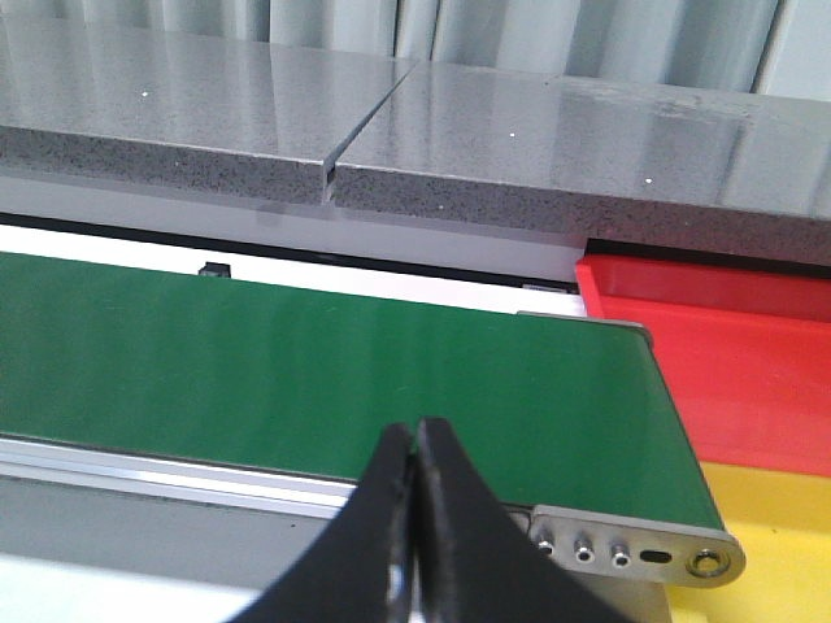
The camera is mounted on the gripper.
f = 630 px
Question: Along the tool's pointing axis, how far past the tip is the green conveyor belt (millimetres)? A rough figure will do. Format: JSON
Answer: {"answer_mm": 184}

